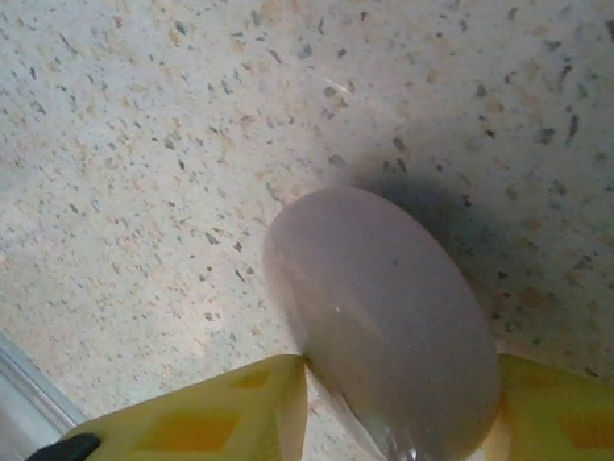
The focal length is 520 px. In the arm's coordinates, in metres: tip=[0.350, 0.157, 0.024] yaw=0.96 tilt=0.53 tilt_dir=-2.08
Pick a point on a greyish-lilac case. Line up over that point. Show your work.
Greyish-lilac case: pixel (382, 320)
Where the gripper would land: (391, 378)
Gap right in the picture ≈ 0.006 m
Gap up in the picture ≈ 0.028 m
Picture right, in the arm's axes = (cos(yaw), sin(yaw)) = (cos(0.96), sin(0.96)) = (0.574, 0.819)
Picture up, in the arm's axes = (-sin(yaw), cos(yaw)) = (-0.819, 0.574)
Move = gap right × picture right + gap up × picture up = 0.006 × (0.574, 0.819) + 0.028 × (-0.819, 0.574) = (-0.019, 0.021) m
Goal = tip + move = (0.350, 0.157) + (-0.019, 0.021) = (0.331, 0.178) m
Distance to move = √((-0.019)² + 0.021²) = 0.028 m
Lined up before the move (within 0.02 m)? 0.028 ≥ 0.02, so no
